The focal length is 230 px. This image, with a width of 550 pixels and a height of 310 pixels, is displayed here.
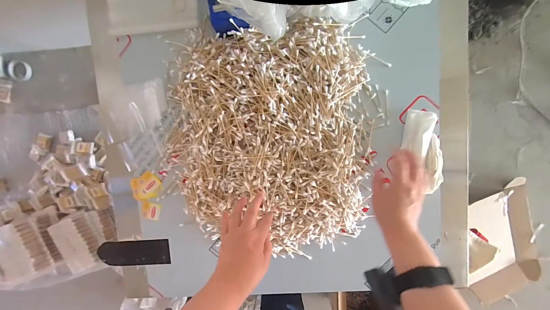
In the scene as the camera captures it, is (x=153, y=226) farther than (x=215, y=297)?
Yes

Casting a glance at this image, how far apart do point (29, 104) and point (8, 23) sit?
2.173 feet

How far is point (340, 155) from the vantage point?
473 millimetres

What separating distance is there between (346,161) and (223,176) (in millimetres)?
257

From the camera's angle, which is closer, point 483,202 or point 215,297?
point 215,297

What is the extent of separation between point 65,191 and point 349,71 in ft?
3.82

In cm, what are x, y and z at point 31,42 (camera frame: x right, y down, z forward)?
(-136.7, -63.2, 132.0)

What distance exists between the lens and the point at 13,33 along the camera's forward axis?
1.26m

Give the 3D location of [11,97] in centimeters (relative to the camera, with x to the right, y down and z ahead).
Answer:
(-112.4, -24.6, 100.0)

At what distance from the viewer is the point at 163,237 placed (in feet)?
1.78

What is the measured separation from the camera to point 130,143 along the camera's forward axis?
1.732 ft

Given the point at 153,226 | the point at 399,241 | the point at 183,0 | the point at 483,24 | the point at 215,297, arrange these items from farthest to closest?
the point at 483,24 → the point at 153,226 → the point at 183,0 → the point at 399,241 → the point at 215,297

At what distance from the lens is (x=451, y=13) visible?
464mm

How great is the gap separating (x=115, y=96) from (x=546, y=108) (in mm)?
1372

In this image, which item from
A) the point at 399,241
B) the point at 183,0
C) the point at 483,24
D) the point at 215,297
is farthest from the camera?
the point at 483,24

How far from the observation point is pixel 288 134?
47.4 cm

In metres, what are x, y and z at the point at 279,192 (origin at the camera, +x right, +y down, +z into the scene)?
(0.010, 0.078, 0.484)

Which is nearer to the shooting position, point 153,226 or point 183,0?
point 183,0

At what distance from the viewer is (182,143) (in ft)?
1.69

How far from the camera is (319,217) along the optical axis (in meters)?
0.49

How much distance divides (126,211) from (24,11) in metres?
1.54

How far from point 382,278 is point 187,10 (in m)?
0.61

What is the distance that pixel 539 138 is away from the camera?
85.5cm
